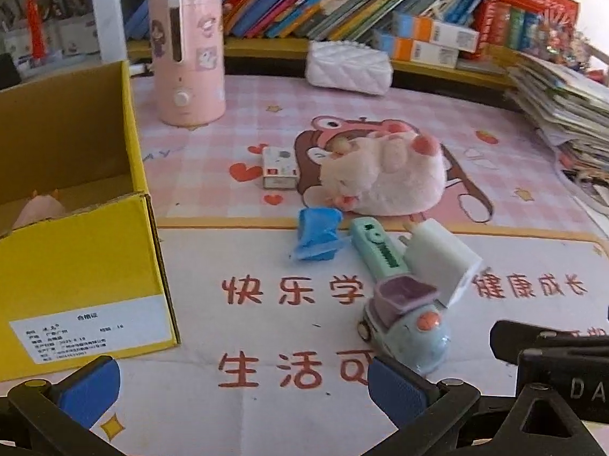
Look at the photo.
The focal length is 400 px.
Which way would a fan aimed from the pink plush toy at (x=386, y=177) at the pink humidifier at (x=188, y=56) push the air, left or right as seen by the camera?
a: right
b: left
=> b
In this photo, which edge of the pink humidifier at (x=188, y=56) faces toward the white charger at (x=442, y=260): left or right?
a: right
b: left
=> a
Rebuilding this photo as paper cutout layers, should the pink plush toy at (x=386, y=177) be placed behind the white quilted pouch at (x=349, y=67)?
a: no
b: yes
=> a
If the white quilted pouch at (x=349, y=67) is ranked as less distant from the camera than the white charger at (x=442, y=260), is that ranking correct or wrong?
a: wrong
b: correct
=> a
